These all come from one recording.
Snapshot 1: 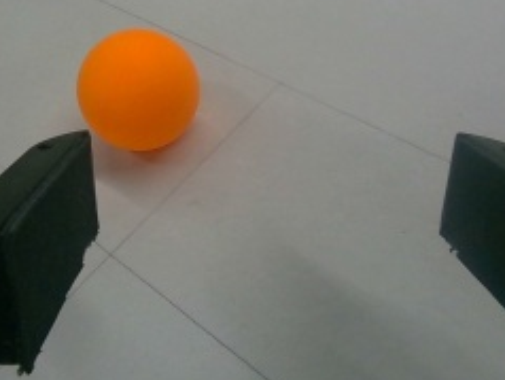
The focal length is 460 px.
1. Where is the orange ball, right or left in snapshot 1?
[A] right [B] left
[B] left
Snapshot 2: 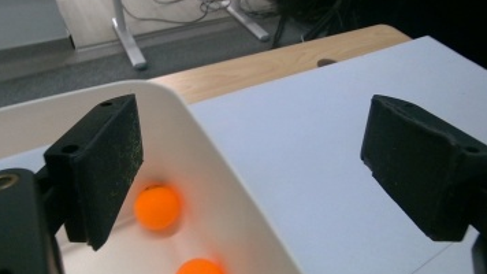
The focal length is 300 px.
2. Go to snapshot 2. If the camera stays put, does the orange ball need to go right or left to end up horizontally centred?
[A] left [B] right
[B] right
